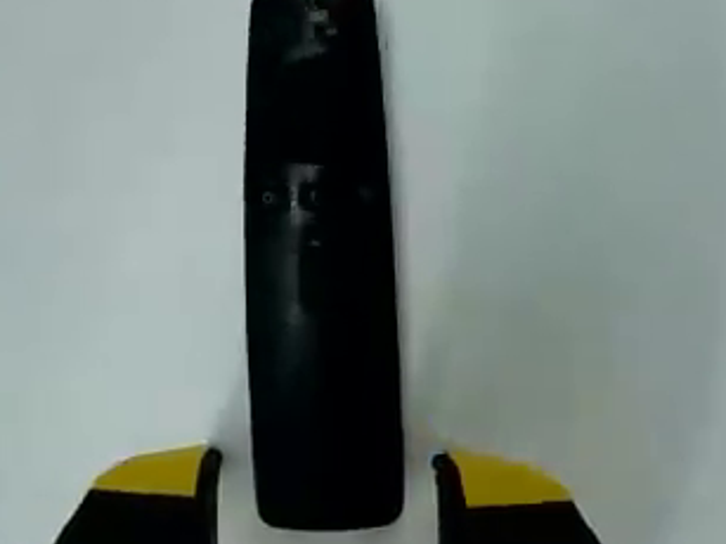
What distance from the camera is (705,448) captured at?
5.53 inches

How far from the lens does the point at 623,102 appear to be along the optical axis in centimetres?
14.8

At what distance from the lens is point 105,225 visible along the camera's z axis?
0.139 m

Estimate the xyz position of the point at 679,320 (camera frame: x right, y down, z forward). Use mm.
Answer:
(106, 20, 143)

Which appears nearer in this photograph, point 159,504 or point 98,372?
point 159,504

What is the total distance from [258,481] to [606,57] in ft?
0.562

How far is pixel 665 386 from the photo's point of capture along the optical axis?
14.1 centimetres

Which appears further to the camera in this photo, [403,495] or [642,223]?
[642,223]

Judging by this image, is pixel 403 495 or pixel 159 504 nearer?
pixel 159 504

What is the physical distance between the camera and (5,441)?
0.433 ft

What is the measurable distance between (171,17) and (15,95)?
2.61 inches

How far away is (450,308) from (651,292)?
69 millimetres

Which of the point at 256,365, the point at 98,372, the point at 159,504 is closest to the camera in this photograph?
the point at 159,504

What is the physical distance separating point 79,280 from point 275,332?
7.2 centimetres

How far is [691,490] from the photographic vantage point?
139mm

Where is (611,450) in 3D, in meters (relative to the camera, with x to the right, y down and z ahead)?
(0.079, 0.059, 0.139)

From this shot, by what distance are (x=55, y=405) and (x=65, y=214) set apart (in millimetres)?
62

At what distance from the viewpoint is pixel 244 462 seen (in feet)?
0.445

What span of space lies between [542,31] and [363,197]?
95 millimetres

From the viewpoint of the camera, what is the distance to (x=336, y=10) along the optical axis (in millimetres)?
115

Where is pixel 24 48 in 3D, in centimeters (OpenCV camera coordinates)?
(-12.7, -8.0, 14.2)

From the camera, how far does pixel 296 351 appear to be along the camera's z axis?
11.2 cm

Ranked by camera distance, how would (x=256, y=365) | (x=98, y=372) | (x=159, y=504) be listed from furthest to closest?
(x=98, y=372)
(x=256, y=365)
(x=159, y=504)
